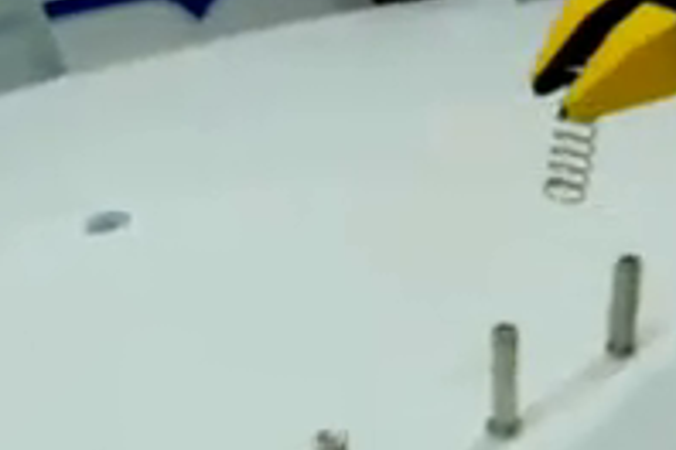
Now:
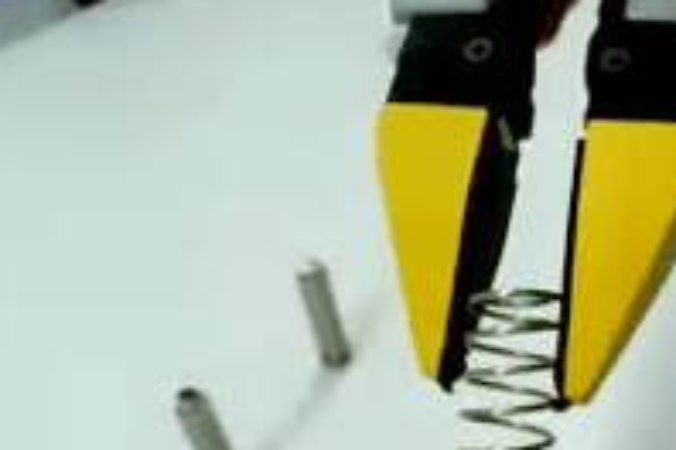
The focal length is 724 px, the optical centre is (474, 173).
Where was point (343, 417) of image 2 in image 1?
[612, 400]
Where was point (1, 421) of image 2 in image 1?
[279, 326]
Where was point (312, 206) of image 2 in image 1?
[606, 222]
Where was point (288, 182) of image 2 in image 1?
[584, 198]
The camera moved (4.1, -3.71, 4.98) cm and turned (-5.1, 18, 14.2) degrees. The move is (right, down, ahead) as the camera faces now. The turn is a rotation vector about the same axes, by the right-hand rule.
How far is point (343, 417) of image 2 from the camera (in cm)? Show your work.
In image 1: (612, 400)
Lens distortion: too large to triangulate
Estimated depth ≈ 31.3 cm
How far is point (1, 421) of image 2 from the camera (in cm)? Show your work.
In image 1: (279, 326)
Lens distortion: too large to triangulate
Estimated depth ≈ 31.0 cm
